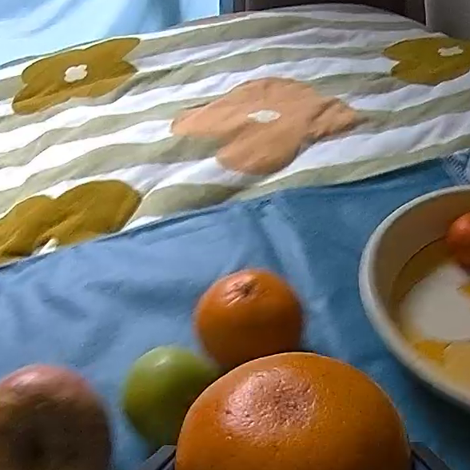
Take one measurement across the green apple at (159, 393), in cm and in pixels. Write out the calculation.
True span ≈ 4.8 cm
Endpoints: (136, 430), (188, 349)
Span in pixels = √((188 - 136)² + (430 - 349)²) = 96 px
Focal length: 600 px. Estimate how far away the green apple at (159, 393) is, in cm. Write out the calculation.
Depth = focal length · true span / span in pixels = 600 · 4.8 / 96 = 30.0 cm
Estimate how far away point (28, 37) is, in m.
1.360
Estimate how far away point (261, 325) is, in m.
0.317
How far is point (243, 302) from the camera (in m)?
0.318
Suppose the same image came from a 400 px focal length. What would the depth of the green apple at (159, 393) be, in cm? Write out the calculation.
Depth = focal length · true span / span in pixels = 400 · 4.8 / 96 = 20.0 cm
